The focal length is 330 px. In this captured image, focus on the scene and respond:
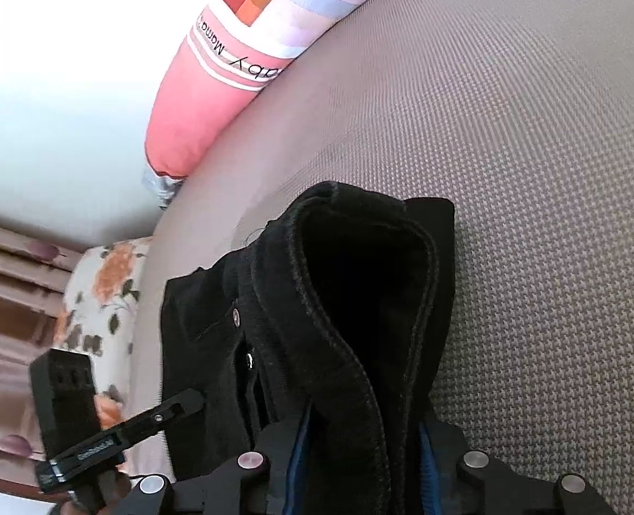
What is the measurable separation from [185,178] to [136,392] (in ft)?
1.492

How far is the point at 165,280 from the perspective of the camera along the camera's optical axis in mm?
550

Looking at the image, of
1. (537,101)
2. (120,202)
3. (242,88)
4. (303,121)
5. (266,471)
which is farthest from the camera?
(120,202)

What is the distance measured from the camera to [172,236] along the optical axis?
601 millimetres

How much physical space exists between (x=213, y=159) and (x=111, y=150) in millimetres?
390

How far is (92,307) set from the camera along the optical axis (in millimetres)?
763

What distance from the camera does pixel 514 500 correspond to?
0.048 meters

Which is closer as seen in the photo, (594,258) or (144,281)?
(594,258)

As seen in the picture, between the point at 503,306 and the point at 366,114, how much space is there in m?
0.178

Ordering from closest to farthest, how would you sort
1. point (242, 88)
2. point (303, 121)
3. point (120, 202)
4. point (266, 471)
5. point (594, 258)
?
point (266, 471)
point (594, 258)
point (303, 121)
point (242, 88)
point (120, 202)

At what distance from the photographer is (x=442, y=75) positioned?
0.188m

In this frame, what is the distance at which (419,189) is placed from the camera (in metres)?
0.171

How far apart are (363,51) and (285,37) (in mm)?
160

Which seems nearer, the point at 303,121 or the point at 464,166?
the point at 464,166

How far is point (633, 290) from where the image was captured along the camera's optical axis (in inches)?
3.00

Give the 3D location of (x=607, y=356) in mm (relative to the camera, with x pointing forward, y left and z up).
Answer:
(77, -97, -29)

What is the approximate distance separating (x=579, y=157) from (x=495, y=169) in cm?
4.2

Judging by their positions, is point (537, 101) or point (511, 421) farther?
point (537, 101)

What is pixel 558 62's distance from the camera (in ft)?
0.405

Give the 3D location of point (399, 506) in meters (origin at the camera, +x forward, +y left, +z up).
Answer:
(0.075, -0.022, -0.072)

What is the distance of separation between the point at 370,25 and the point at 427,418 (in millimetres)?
365

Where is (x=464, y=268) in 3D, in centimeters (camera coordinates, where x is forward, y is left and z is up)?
(13.5, -6.4, -0.4)

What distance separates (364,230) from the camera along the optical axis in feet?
0.356
